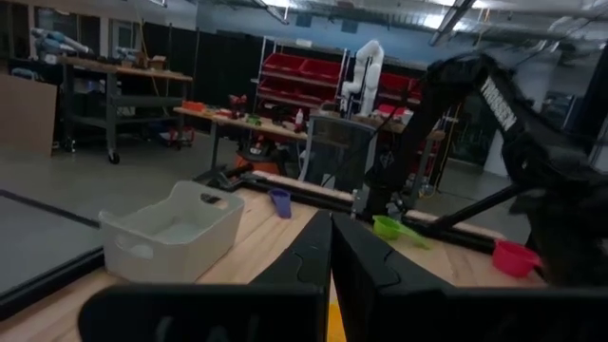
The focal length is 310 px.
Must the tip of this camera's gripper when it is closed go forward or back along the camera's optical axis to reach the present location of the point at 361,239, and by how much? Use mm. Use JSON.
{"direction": "back", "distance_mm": 30}

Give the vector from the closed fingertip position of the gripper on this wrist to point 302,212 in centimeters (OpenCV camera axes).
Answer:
(-1.9, 7.2, 62.1)

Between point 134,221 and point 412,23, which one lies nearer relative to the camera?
point 134,221

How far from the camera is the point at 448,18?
376.6 cm

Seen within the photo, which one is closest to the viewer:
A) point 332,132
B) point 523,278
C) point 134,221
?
point 134,221

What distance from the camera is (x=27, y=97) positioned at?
3.225 m

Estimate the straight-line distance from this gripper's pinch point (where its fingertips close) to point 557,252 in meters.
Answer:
0.347

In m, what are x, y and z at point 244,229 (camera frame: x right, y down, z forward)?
(-0.119, 0.107, 0.594)

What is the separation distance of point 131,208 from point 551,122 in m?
2.720

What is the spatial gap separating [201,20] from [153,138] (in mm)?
1898

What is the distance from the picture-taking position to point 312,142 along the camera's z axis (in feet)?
7.177

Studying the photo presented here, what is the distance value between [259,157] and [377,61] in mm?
1433

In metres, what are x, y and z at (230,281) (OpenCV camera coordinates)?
(-0.108, 0.154, 0.439)

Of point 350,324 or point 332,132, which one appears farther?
point 332,132

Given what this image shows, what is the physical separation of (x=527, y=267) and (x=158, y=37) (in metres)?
4.996

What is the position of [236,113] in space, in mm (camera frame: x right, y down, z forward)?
(-752, -649, 3301)

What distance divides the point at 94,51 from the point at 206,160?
6.443ft

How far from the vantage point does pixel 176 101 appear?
12.997 feet

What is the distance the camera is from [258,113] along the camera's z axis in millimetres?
3541

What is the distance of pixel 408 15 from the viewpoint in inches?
163.98

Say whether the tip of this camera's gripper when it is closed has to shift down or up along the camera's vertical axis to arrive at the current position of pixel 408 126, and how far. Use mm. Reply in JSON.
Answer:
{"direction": "up", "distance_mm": 119}

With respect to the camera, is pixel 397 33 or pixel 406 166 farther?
pixel 397 33

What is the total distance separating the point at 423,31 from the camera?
4.301m

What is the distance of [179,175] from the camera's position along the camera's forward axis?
10.938 ft

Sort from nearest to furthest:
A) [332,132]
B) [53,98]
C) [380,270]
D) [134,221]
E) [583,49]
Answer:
[380,270], [134,221], [332,132], [53,98], [583,49]

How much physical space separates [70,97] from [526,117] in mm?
4239

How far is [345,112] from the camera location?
263.7 centimetres
